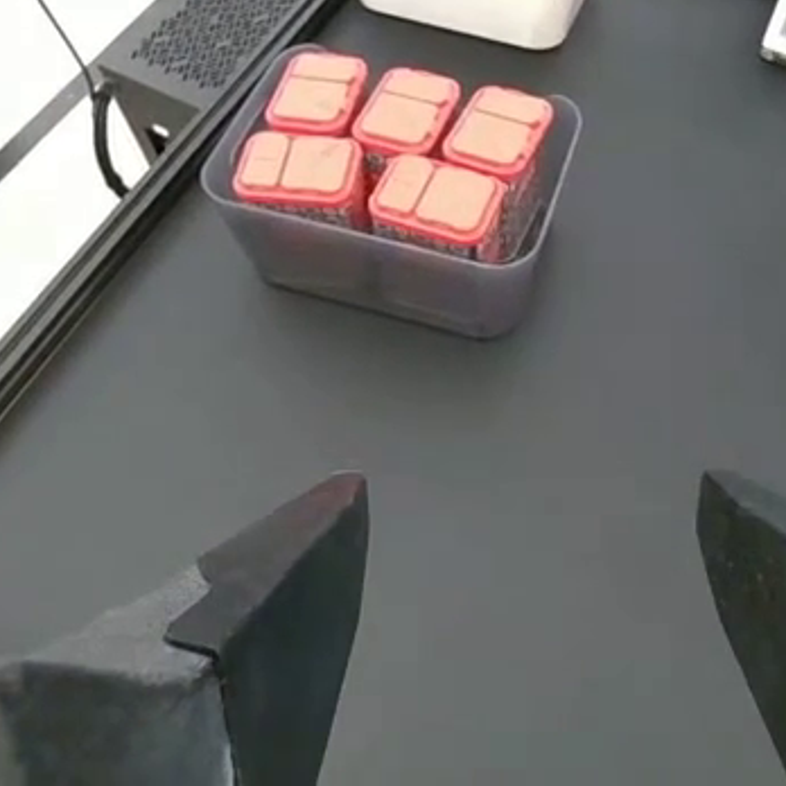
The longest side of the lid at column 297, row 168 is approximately 2.8 in.
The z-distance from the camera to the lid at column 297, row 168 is 15.9 in.
